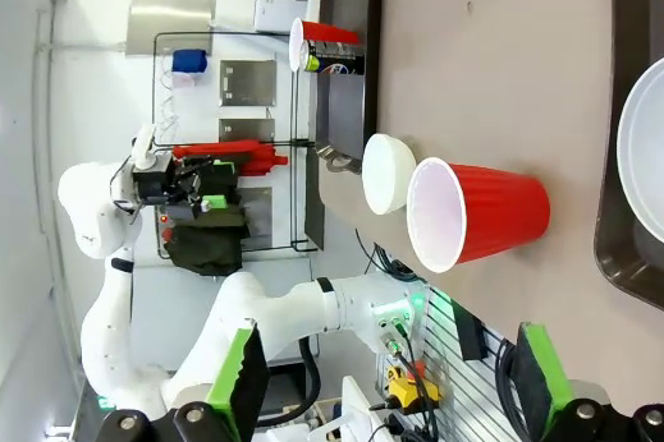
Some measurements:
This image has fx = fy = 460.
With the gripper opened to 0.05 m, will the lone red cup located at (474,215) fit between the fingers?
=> no
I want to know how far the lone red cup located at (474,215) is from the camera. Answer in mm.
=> 353 mm
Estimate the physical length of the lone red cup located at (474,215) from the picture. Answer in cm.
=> 13 cm
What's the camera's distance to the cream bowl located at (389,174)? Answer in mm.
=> 610 mm
